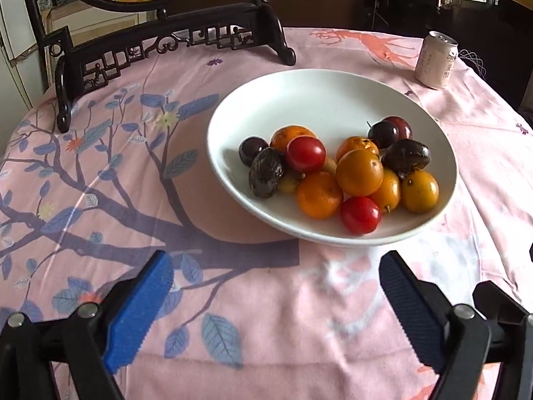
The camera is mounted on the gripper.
(1) To keep a tool well away from the dark passion fruit at pixel (268, 165), on which side of the red tomato at pixel (361, 213) should it wait, left or right in the image?
Solution: Right.
(2) Placing cropped thumbnails of the red tomato at pixel (361, 213) and the dark passion fruit at pixel (268, 165) side by side in their original left-to-right order, which would be at the left end, the red tomato at pixel (361, 213) or the dark passion fruit at pixel (268, 165)?
Solution: The dark passion fruit.
